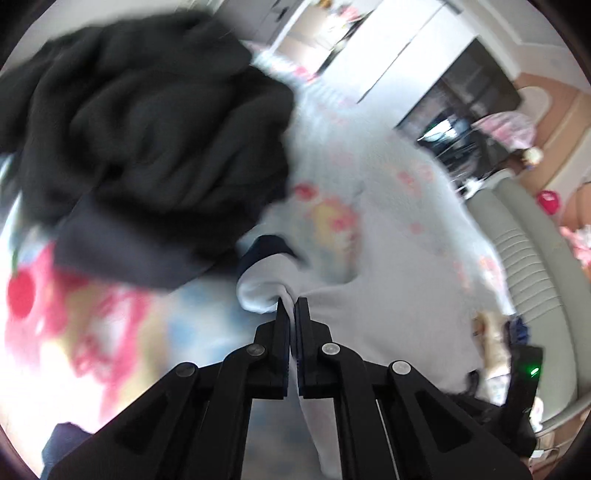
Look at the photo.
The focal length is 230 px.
[request] I'd like the distance from the camera to the spot at pixel 96,291.
[reply] 3.8 inches.
[request] I'd like the distance from the camera to the spot at pixel 302,125.
[reply] 17.3 inches.
[request] I'd like the distance from the camera to the spot at pixel 342,101.
[reply] 31.3 inches.
[request] I'd like the distance from the camera to the spot at pixel 337,353.
[reply] 2.8 inches.
[request] I'd like the distance from the camera to the spot at pixel 482,224.
[reply] 39.0 inches.
[request] I'd like the distance from the camera to the spot at pixel 442,384.
[reply] 8.6 inches.
[request] Please report the distance between the lens and the spot at pixel 402,68.
[reply] 50.9 inches.
